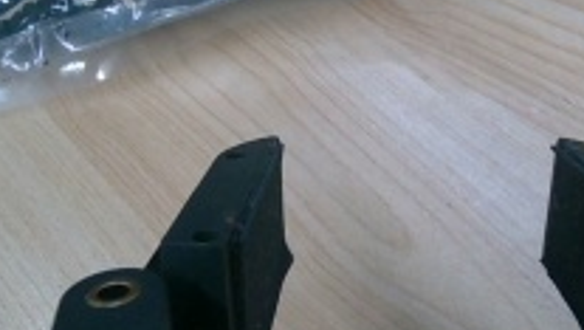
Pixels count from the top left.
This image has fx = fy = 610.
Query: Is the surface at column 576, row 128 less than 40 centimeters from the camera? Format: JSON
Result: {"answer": true}
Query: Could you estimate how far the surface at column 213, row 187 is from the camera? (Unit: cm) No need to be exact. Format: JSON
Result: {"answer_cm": 9}
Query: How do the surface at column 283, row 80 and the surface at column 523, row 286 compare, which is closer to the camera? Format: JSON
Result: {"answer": "surface at column 523, row 286"}
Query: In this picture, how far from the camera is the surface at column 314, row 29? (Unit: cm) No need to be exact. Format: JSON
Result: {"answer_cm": 19}
